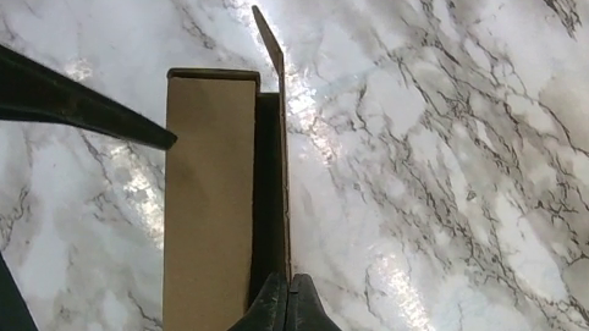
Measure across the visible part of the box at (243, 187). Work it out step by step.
True span ≈ 4.5 cm
Opposite edges: (165, 186), (287, 188)
Span in the image = √((287 − 165)² + (188 − 186)²) = 122 px
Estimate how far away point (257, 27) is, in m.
0.293
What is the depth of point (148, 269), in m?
0.292
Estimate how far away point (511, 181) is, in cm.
29.4
